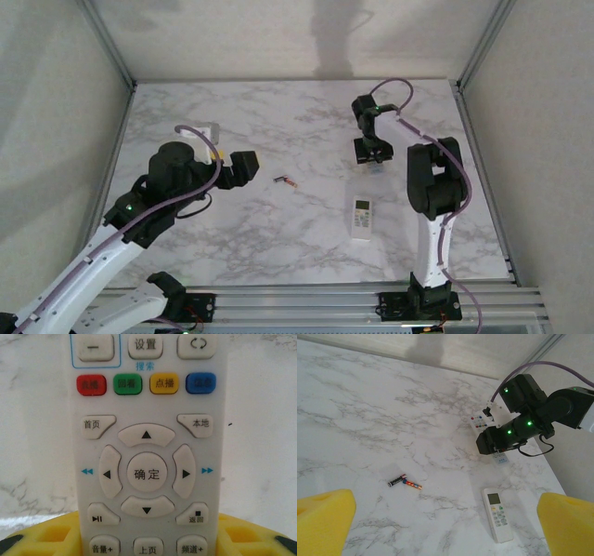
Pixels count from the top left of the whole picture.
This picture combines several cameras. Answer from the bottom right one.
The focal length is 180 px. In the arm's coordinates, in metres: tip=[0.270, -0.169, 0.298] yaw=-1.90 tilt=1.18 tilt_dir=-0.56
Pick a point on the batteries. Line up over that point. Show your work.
Batteries: pixel (405, 481)
Spot straight below the gripper: (365, 545)
Gap right in the picture ≈ 0.050 m
Gap up in the picture ≈ 0.123 m
Picture right, in the arm's axes = (cos(yaw), sin(yaw)) = (cos(-1.90), sin(-1.90)) = (-0.323, -0.946)
Picture up, in the arm's axes = (-sin(yaw), cos(yaw)) = (0.946, -0.323)
Move = gap right · picture right + gap up · picture up = 0.050 · (-0.323, -0.946) + 0.123 · (0.946, -0.323) = (0.100, -0.087) m
Target = tip + move = (0.270, -0.169) + (0.100, -0.087) = (0.370, -0.256) m
Length of the move = √(0.100² + (-0.087)²) = 0.133 m
Lined up before moving (within 0.02 m)? 0.133 ≥ 0.02, so no
